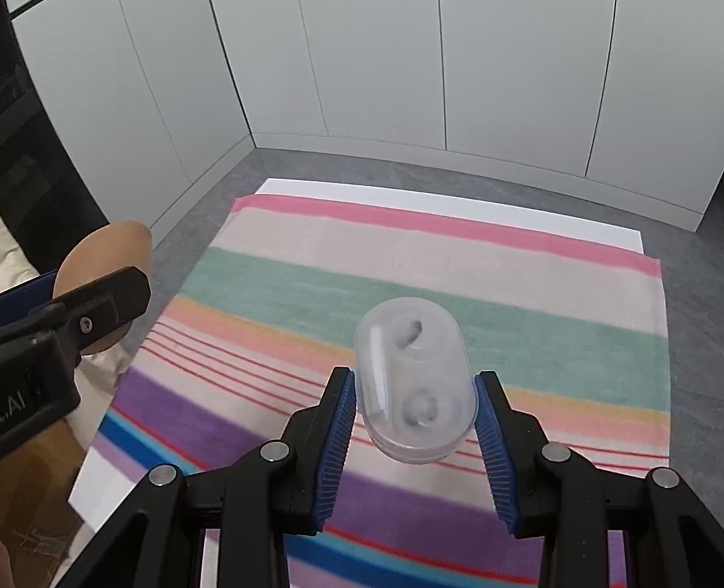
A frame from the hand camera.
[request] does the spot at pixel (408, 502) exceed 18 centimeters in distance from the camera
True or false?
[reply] True.
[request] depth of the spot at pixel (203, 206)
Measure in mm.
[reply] 1407 millimeters.
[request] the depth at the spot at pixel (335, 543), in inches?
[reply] 10.0 inches.
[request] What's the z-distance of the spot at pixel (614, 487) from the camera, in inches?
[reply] 2.5 inches.
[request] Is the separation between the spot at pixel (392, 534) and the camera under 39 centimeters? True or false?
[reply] True.
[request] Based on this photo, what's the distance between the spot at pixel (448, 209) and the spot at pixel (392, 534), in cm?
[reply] 36.7 centimeters.
